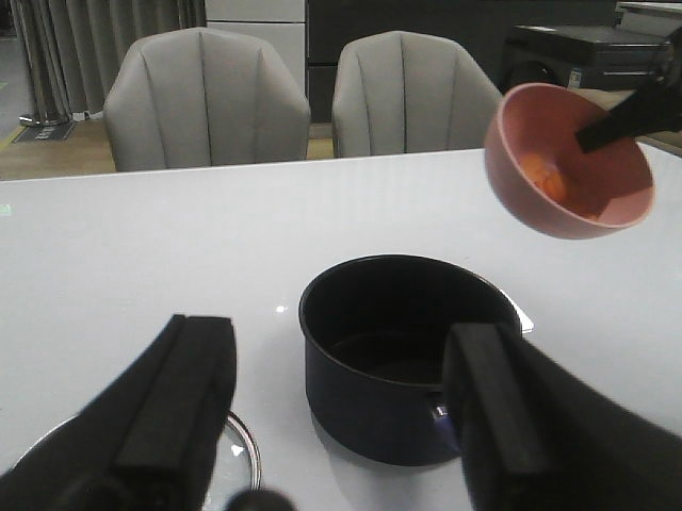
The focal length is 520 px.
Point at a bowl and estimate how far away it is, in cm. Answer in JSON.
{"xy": [571, 194], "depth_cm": 42.6}
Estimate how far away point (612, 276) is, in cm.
62.8
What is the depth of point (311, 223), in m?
0.733
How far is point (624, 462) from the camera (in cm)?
6.8
